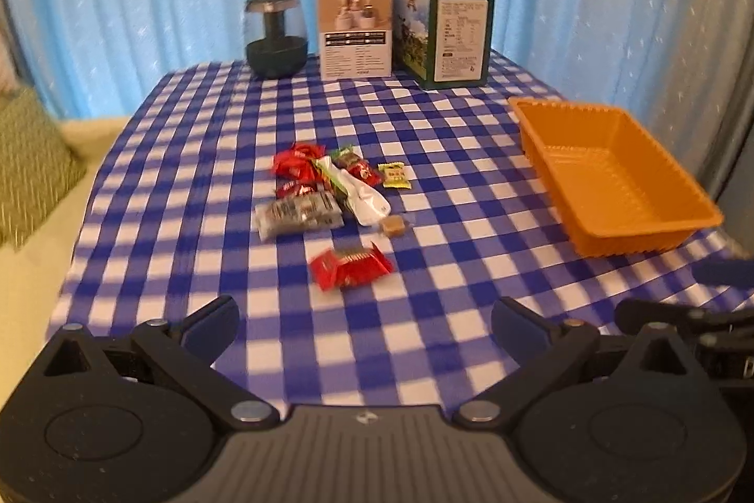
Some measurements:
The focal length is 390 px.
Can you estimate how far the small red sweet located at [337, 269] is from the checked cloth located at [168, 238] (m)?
approximately 0.200 meters

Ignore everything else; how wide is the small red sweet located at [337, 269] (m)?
approximately 0.032 meters

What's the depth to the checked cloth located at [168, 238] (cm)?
approximately 38.6 centimeters

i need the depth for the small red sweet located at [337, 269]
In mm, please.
approximately 327 millimeters

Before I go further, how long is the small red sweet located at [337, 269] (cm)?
approximately 7.0 centimeters

